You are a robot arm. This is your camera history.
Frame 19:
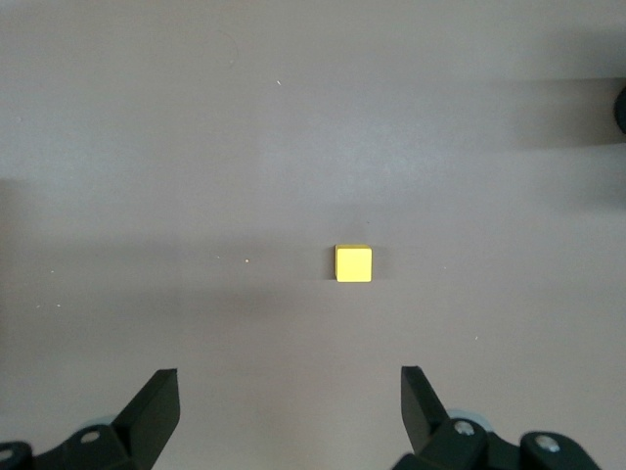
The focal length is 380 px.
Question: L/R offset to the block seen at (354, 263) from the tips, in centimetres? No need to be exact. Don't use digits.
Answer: right seven centimetres

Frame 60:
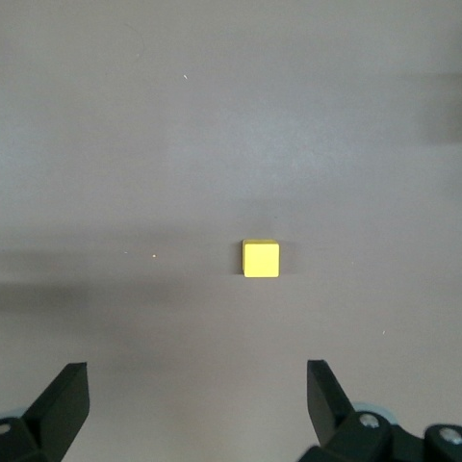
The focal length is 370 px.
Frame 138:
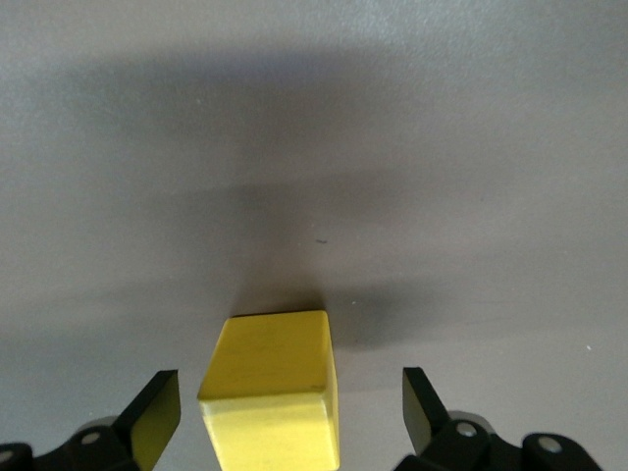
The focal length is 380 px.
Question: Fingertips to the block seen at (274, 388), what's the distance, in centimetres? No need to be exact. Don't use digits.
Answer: two centimetres

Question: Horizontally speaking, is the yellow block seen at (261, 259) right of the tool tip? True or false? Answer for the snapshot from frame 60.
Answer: true

